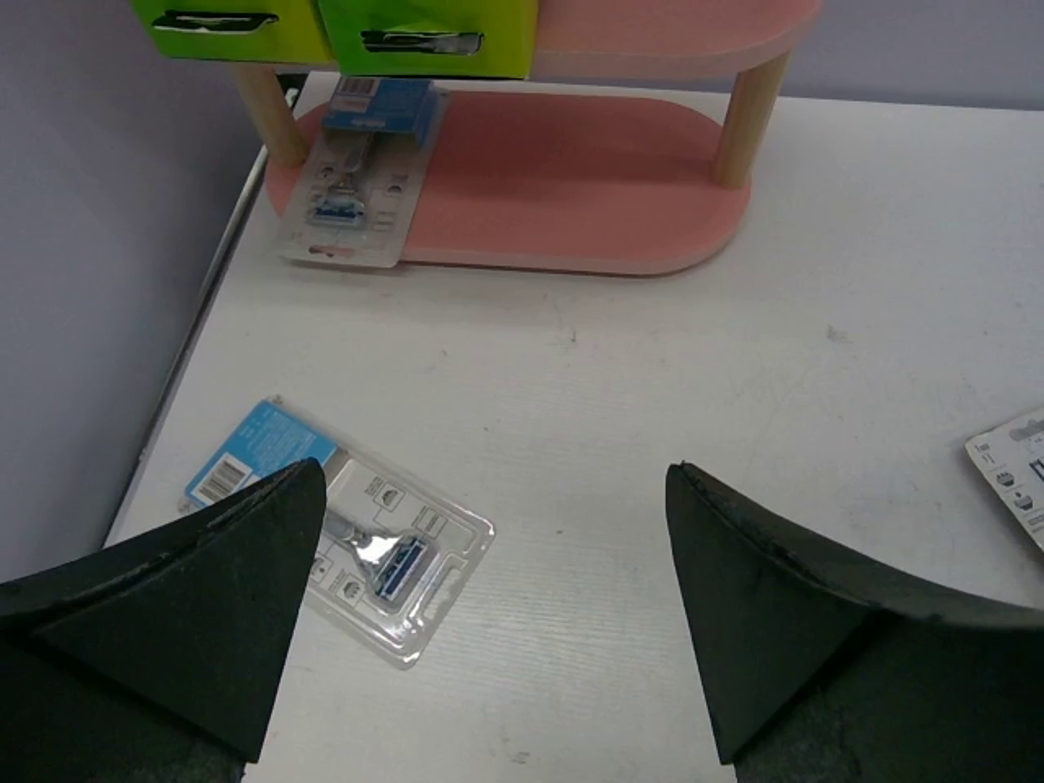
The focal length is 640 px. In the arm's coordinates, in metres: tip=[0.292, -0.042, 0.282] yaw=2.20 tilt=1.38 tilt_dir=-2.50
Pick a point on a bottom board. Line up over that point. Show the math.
Bottom board: pixel (563, 183)
Where the gripper would land: (527, 639)
Offset right in the image ≈ 0.026 m
Offset up in the image ≈ 0.336 m
Image right, in the arm's axes = (cos(yaw), sin(yaw)) = (cos(2.20), sin(2.20)) = (-0.589, 0.808)
Image up, in the arm's axes = (-sin(yaw), cos(yaw)) = (-0.808, -0.589)
Move = offset right × image right + offset up × image up = 0.026 × (-0.589, 0.808) + 0.336 × (-0.808, -0.589) = (-0.287, -0.177) m
Goal = tip + move = (0.292, -0.042) + (-0.287, -0.177) = (0.005, -0.219) m
Distance to move = √((-0.287)² + (-0.177)²) = 0.337 m
Already lined up (within 0.02 m)? 0.337 ≥ 0.02, so no
